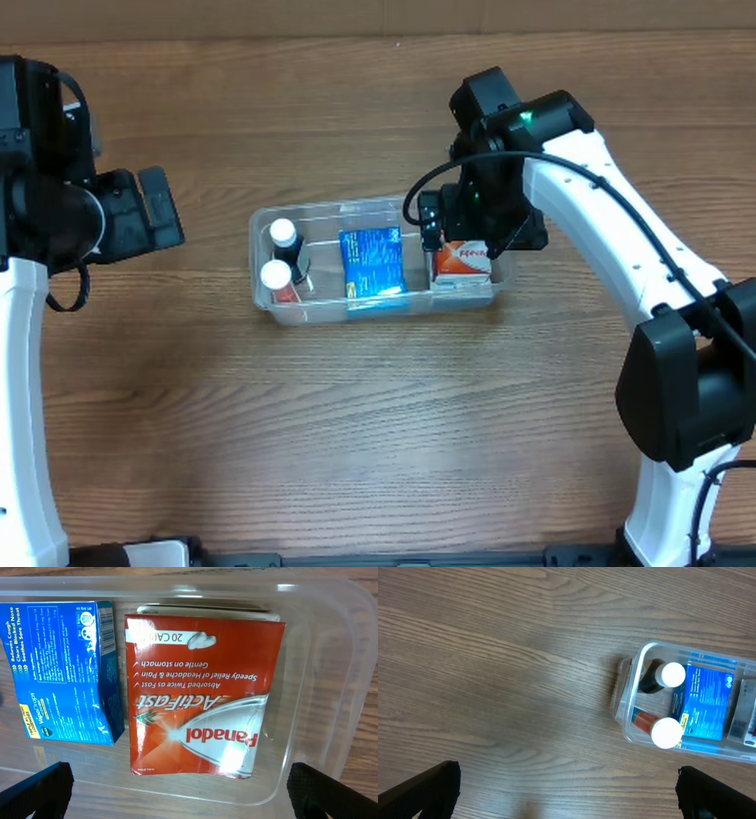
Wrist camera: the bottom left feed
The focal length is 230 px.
For the fingers to point straight at the blue box at (61, 672), how much horizontal and vertical travel is needed in inches? Use signs: + is right and up.
[-3.4, +0.6]

For the fingers to point straight at the container at (351, 672), how much horizontal and vertical travel is needed in inches? Count right and up as positive.
[+5.0, +0.6]

How much further along its pointing direction must the tool tip go to reach the level of the blue box at (61, 672) in inches?
3.4

How far is the container at (351, 672) in front of your fingers, counting only the gripper's forward direction in inches?
3.4

